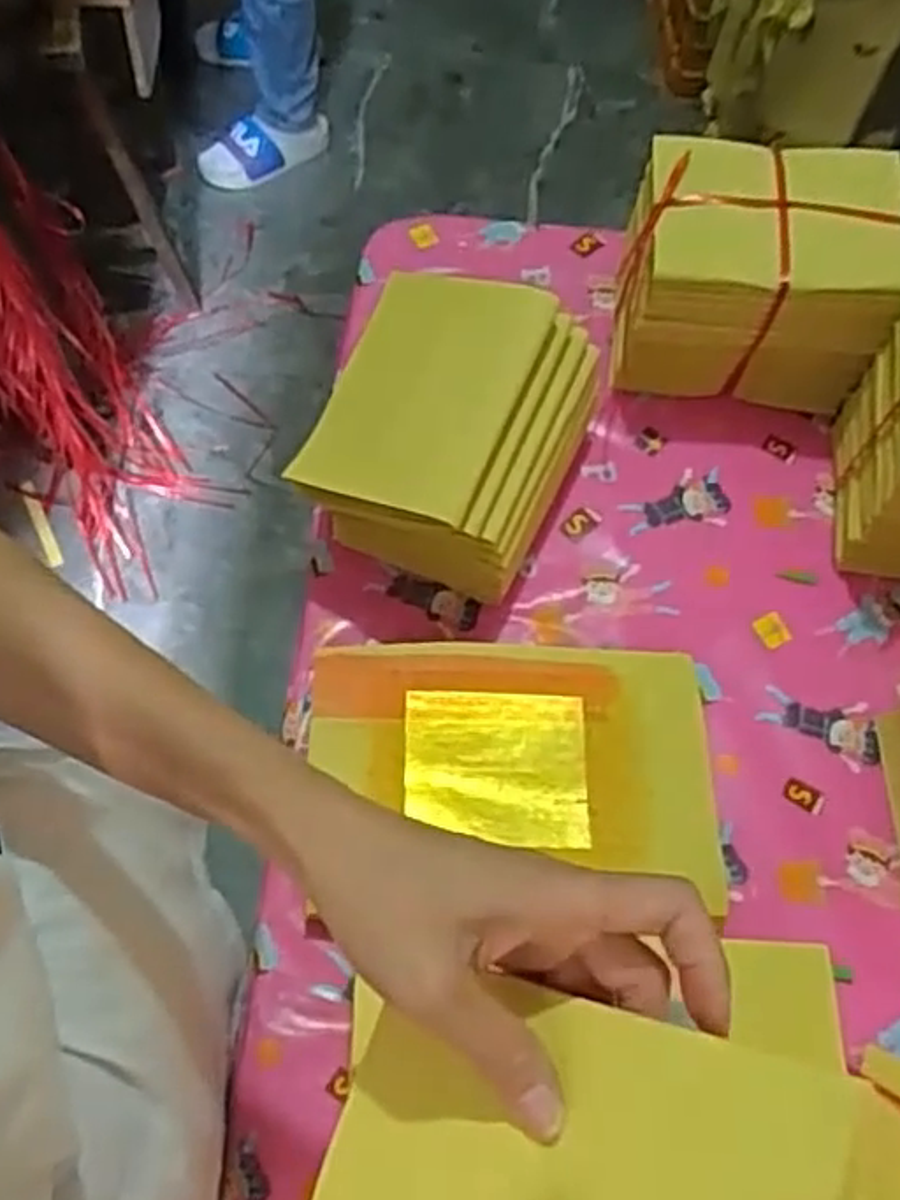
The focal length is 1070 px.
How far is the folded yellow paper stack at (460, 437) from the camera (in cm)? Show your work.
Edges: (528, 285), (387, 566)
Real size ≈ 19.7 cm
Size in pixels = √((528 − 387)² + (566 − 285)²) = 314 px
Distance from the camera = focal length × real size ÷ size in pixels = 1070 × 19.7 ÷ 314 = 67.1 cm
